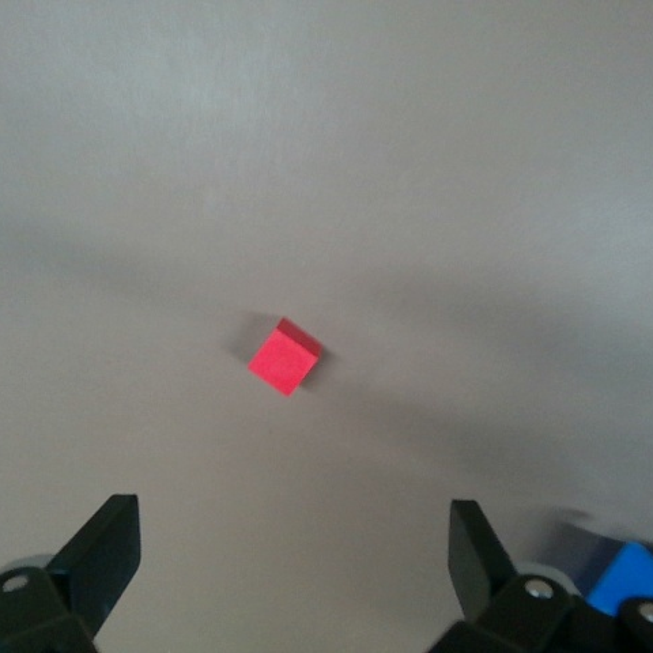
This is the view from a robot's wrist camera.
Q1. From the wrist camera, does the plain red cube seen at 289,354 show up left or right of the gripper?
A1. left

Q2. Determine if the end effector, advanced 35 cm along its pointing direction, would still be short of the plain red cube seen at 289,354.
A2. No

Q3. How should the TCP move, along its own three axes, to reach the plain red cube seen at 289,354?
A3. Left 1.6 cm, up 3.0 cm, forward 19.5 cm

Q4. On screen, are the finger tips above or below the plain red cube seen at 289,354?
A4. Below

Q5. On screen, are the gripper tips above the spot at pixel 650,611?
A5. Yes

